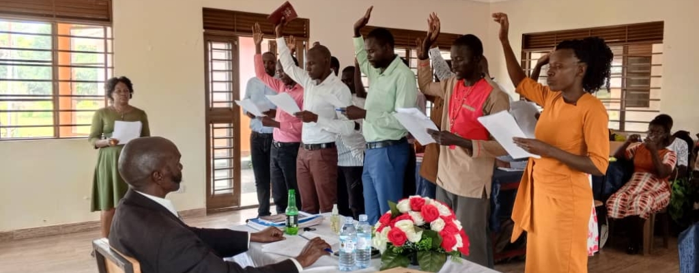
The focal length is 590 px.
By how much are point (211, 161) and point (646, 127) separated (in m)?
4.89

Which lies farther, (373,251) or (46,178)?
(46,178)

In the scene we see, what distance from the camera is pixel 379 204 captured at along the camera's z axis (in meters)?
3.63

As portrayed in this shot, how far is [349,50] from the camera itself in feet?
22.4

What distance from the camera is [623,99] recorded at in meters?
6.91

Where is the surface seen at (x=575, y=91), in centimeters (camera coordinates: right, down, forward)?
(94, -19, 245)

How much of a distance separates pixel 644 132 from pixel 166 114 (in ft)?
17.2

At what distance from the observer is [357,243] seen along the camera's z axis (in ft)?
7.09

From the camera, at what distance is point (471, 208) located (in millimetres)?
2977

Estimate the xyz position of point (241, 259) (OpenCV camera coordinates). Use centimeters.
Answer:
(-46, 53, 253)

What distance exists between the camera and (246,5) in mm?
6098

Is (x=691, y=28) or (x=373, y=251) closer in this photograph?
(x=373, y=251)

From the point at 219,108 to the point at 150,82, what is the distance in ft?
2.67

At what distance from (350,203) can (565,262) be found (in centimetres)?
200

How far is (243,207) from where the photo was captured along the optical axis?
6.51 metres

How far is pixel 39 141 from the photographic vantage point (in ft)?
17.1

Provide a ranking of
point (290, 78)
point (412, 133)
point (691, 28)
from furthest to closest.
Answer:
1. point (691, 28)
2. point (290, 78)
3. point (412, 133)

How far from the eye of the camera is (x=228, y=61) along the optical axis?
6176 mm

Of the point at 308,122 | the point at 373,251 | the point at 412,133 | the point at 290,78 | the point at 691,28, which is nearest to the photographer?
the point at 373,251

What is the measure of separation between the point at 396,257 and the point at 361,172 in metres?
2.20

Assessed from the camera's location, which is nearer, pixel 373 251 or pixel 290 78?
pixel 373 251

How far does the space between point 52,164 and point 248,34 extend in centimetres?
227

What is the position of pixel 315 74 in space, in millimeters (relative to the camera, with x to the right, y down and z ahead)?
(-233, -430, 4055)
